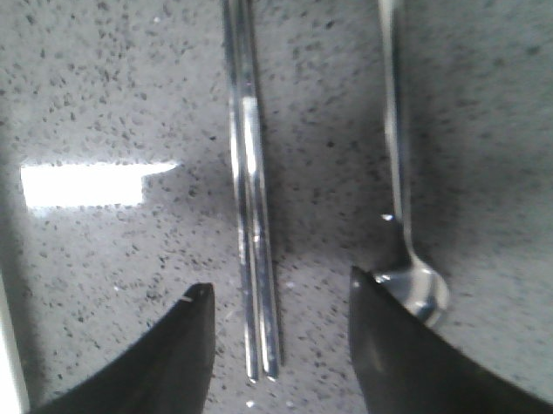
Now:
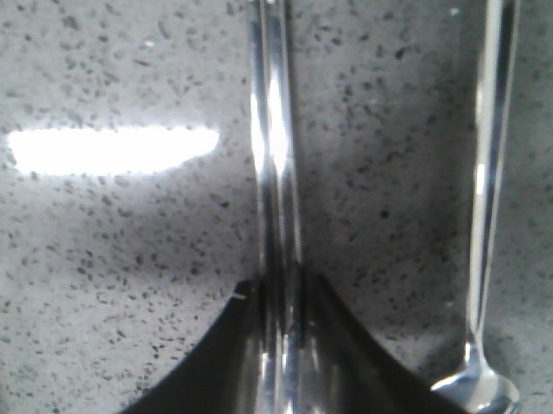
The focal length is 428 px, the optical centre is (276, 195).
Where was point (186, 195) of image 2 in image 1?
[184, 132]
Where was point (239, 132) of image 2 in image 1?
[221, 83]
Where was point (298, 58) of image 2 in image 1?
[259, 29]
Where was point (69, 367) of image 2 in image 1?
[93, 278]
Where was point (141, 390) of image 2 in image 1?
[150, 297]
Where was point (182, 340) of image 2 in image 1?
[183, 252]
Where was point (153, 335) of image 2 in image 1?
[160, 248]
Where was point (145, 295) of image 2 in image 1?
[154, 213]
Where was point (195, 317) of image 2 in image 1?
[193, 232]
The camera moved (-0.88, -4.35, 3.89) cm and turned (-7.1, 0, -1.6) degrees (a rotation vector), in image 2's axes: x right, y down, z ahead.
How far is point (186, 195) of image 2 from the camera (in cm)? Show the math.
Same point in image 1: (184, 132)
Lens distortion: small
Without the rotation = (184, 132) rotated by (7.1, 0, 1.6) degrees = (184, 74)
Parallax in y = 74 − 195 = -121 px
Pixels from centre = 74 − 195 = -121 px
Depth = (focal length × move down − pixels from centre × move ahead) / parallax = (428 × (-4.35) − (-121) × 3.89) / (-121) = (-1861.8 − (-470.69)) / (-121) = -1391.11 / (-121) = 11.5 cm
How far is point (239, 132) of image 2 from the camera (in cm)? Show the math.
Same point in image 1: (221, 83)
Lens distortion: small
Without the rotation = (221, 83) rotated by (7.1, 0, 1.6) degrees = (223, 23)
Parallax in y = 23 − 132 = -109 px
Pixels from centre = 23 − 195 = -172 px
Depth = (focal length × move down − pixels from centre × move ahead) / parallax = (428 × (-4.35) − (-172) × 3.89) / (-109) = (-1861.8 − (-669.08)) / (-109) = -1192.72 / (-109) = 10.9 cm
